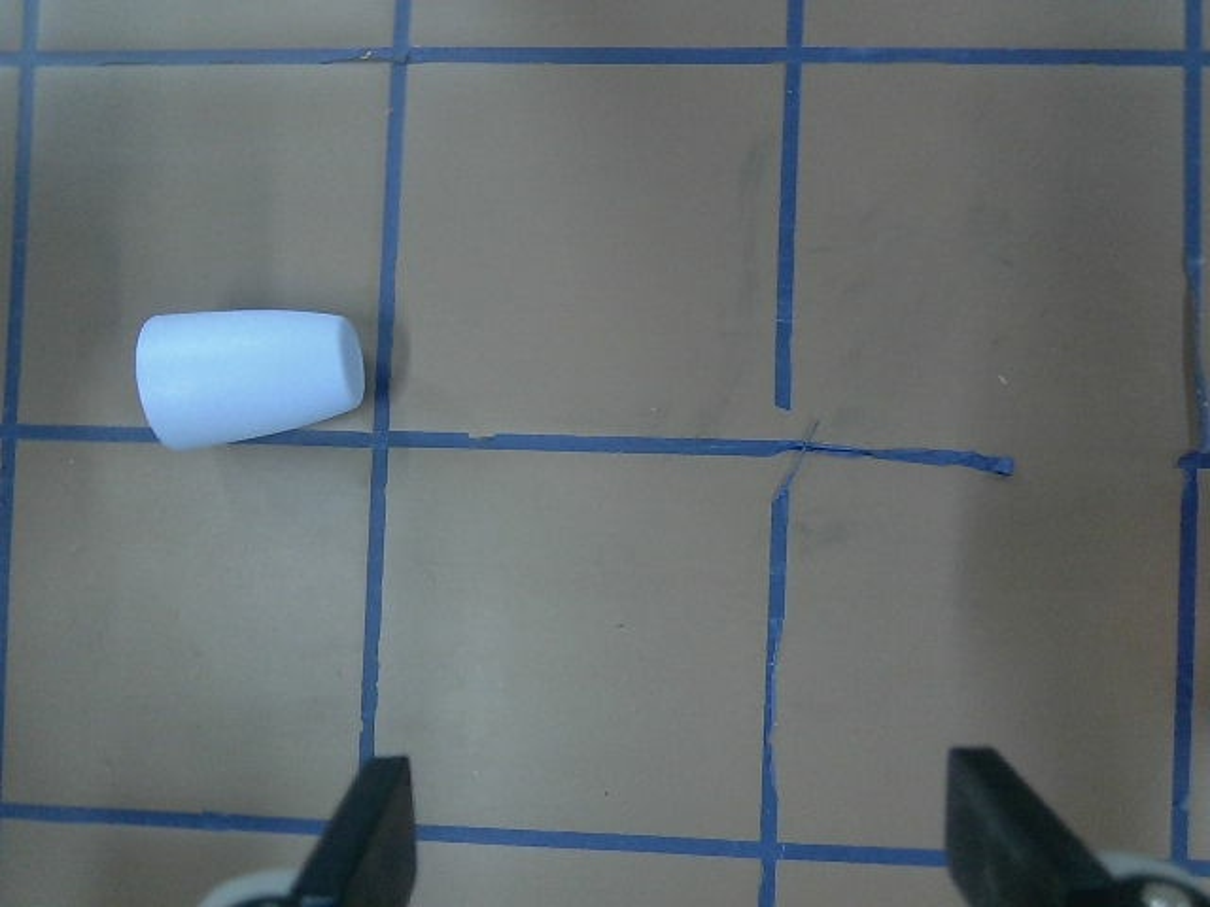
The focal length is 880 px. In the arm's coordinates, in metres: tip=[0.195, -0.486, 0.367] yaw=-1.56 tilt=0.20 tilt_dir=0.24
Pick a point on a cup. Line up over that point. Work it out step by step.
Cup: pixel (224, 376)
Going straight down, the gripper lands at: (664, 605)
Error right in the picture ≈ -0.234 m
Error up in the picture ≈ 0.133 m
Picture right, in the arm's axes = (cos(yaw), sin(yaw)) = (cos(-1.56), sin(-1.56)) = (0.011, -1.000)
Picture up, in the arm's axes = (-sin(yaw), cos(yaw)) = (1.000, 0.011)
Move = error right * picture right + error up * picture up = -0.234 * (0.011, -1.000) + 0.133 * (1.000, 0.011) = (0.130, 0.235) m
Target = tip + move = (0.195, -0.486) + (0.130, 0.235) = (0.325, -0.251) m
Length of the move = sqrt(0.130^2 + 0.235^2) = 0.269 m
Lined up before moving (within 0.02 m)? 0.269 >= 0.02, so no
